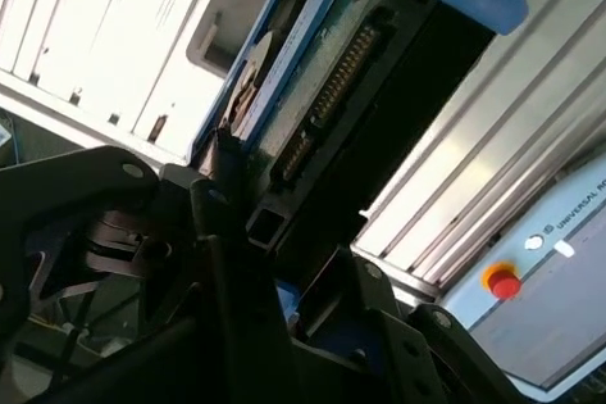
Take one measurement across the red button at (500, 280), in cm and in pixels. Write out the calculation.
Real size: about 3.2 cm
Opposite edges: (493, 273), (515, 295)
Size in pixels = sqrt((515 - 493)^2 + (295 - 273)^2) = 31 px
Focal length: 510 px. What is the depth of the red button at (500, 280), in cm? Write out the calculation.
Distance = focal length * real size / size in pixels = 510 * 3.2 / 31 = 52.6 cm
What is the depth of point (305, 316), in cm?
13.0
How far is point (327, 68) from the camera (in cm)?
11.5
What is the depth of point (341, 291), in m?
0.12
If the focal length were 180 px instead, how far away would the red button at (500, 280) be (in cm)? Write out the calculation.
Distance = focal length * real size / size in pixels = 180 * 3.2 / 31 = 18.6 cm
